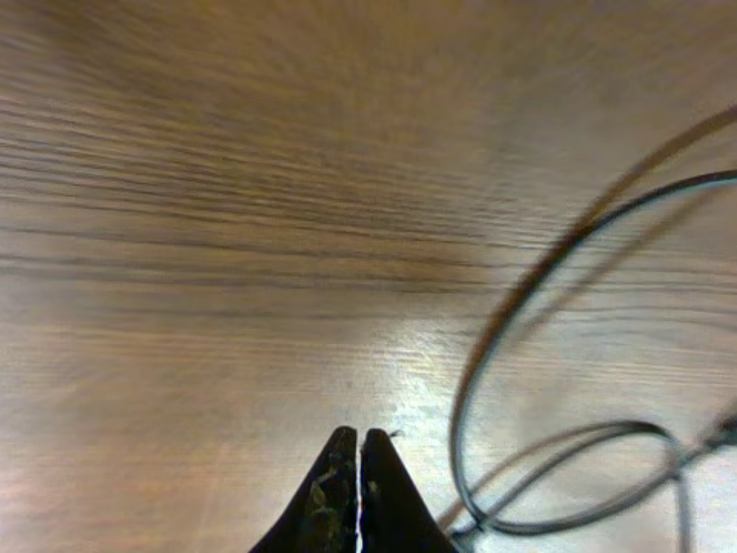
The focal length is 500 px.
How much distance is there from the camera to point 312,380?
0.161 m

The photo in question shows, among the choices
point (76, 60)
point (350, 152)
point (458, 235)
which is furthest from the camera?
point (458, 235)

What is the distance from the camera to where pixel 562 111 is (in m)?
0.135

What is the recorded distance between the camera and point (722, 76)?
142 mm

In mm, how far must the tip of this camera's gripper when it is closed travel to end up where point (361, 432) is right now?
87

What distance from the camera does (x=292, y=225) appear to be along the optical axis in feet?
0.431

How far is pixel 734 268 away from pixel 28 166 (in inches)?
8.98

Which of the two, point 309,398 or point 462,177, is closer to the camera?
point 462,177

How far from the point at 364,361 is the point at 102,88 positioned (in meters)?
0.104

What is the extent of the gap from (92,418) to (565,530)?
0.236 metres

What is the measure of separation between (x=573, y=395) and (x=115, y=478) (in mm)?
171

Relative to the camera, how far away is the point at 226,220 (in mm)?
126

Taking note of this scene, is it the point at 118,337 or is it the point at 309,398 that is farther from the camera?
the point at 309,398

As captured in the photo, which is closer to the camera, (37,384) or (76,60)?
(76,60)

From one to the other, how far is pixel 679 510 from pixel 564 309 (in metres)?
0.201

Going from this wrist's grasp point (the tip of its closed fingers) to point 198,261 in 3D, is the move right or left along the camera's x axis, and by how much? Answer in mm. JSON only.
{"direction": "left", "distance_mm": 44}

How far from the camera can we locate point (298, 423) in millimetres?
169

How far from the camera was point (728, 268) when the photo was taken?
0.186m

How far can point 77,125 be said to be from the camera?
4.20 inches

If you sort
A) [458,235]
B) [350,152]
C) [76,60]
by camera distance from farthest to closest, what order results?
[458,235], [350,152], [76,60]

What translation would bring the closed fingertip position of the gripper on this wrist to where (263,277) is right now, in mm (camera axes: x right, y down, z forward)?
(-28, -34, 42)

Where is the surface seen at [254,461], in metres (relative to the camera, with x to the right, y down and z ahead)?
(-0.040, 0.064, 0.173)

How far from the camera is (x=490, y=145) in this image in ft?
0.441

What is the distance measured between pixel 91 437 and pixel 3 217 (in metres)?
0.072

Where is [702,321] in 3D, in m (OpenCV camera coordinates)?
(0.135, 0.018, 0.199)

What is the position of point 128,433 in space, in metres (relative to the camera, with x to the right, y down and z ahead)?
(-0.074, 0.048, 0.153)

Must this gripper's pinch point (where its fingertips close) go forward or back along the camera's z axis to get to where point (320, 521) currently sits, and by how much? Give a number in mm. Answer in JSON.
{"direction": "back", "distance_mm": 34}
